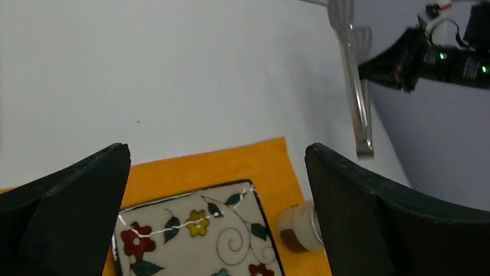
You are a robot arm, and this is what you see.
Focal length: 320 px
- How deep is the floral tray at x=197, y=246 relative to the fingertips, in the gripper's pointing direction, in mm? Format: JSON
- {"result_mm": 38}
